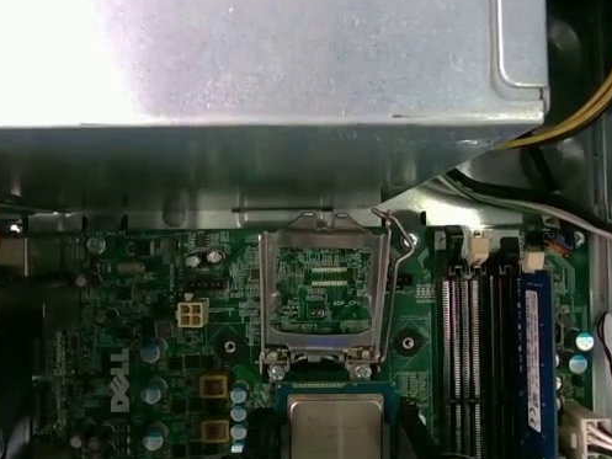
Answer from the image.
Need the farther of the surface at x=587, y=442 and the surface at x=81, y=160 from the camera.
(1) the surface at x=587, y=442
(2) the surface at x=81, y=160
1
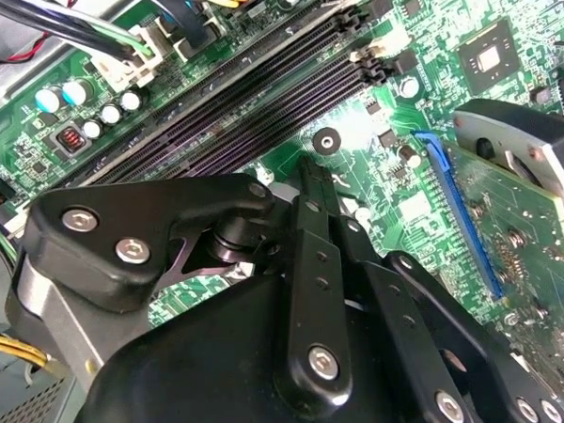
Need the farther of the surface at x=322, y=247 and the surface at x=538, y=92 from the camera.
(1) the surface at x=322, y=247
(2) the surface at x=538, y=92
2
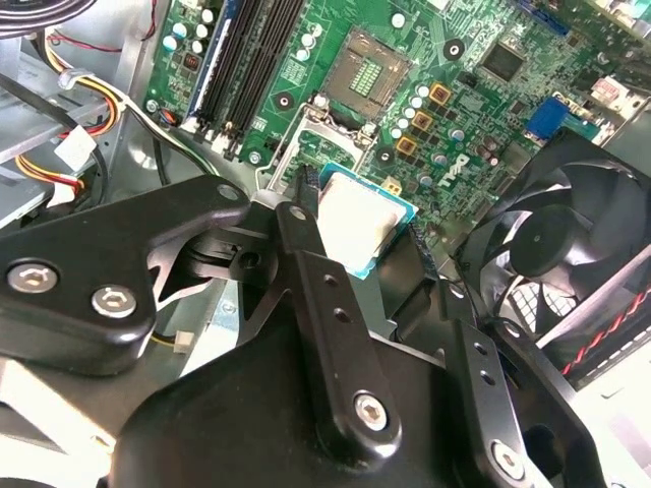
Need the farther of the surface at x=442, y=227 and the surface at x=290, y=101 from the camera.
(1) the surface at x=290, y=101
(2) the surface at x=442, y=227
2
